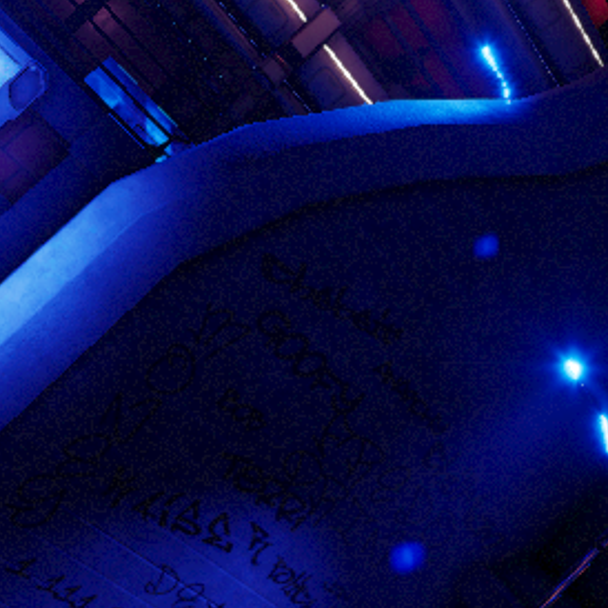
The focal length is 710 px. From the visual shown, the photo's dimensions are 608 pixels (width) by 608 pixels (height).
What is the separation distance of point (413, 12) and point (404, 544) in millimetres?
11456

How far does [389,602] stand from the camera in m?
8.69

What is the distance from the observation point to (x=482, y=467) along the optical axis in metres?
8.62

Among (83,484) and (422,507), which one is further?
(422,507)

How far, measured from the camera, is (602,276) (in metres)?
8.48

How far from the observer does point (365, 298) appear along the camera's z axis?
7.87m

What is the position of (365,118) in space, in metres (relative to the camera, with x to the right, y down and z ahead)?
(0.68, -1.82, 7.37)

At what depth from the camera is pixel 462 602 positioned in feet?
29.0

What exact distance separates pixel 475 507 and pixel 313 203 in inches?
173

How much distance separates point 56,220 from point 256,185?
2.72 m

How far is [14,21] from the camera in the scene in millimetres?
8453

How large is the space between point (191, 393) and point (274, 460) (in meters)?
1.18

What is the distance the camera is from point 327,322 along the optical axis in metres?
7.84

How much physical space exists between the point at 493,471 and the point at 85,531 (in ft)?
15.4

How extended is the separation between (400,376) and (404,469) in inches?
46.9

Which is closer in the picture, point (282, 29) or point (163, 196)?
point (163, 196)

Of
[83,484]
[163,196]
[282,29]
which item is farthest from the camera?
[282,29]

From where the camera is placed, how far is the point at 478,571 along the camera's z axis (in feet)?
28.5

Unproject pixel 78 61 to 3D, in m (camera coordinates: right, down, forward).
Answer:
(-3.48, -3.88, 13.23)

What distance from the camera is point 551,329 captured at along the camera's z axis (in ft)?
27.8

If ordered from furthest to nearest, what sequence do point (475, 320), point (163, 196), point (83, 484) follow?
point (475, 320), point (83, 484), point (163, 196)

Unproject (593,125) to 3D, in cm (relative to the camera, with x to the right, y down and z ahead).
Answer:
(327, -200, 772)

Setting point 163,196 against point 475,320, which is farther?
point 475,320
